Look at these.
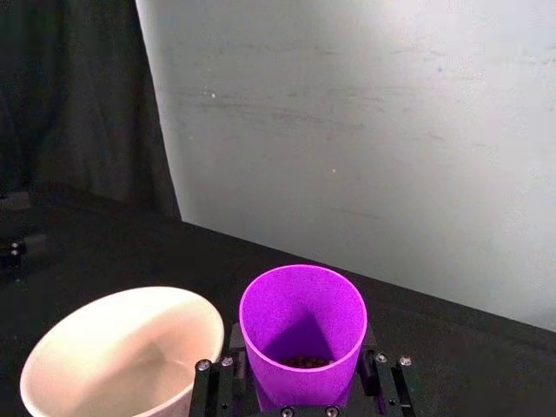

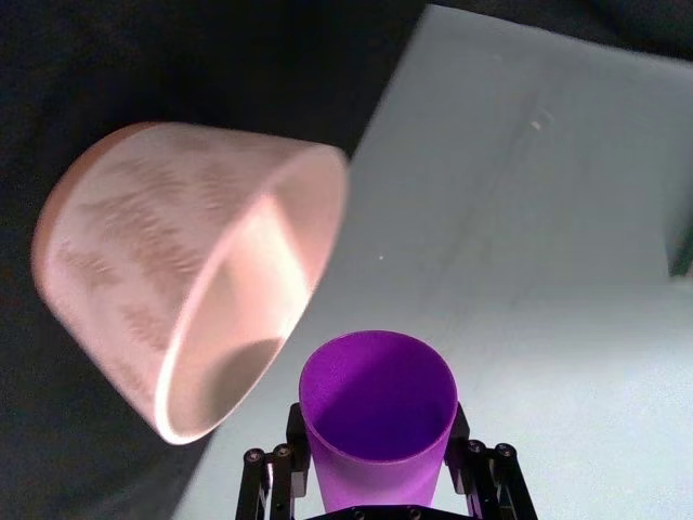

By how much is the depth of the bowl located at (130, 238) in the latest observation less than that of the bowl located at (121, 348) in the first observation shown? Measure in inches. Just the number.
6.6
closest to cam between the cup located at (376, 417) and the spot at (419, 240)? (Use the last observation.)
cup located at (376, 417)
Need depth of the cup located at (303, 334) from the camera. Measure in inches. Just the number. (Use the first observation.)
6.6
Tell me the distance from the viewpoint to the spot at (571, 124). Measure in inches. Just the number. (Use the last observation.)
28.3
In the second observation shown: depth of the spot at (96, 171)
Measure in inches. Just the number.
5.8
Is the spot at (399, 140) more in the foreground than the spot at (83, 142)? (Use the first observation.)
yes
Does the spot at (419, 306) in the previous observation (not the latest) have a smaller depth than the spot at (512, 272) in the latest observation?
yes
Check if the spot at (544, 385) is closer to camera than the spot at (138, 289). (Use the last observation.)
no
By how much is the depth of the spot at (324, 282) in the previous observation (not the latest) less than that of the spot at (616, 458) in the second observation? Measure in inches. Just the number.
20.1
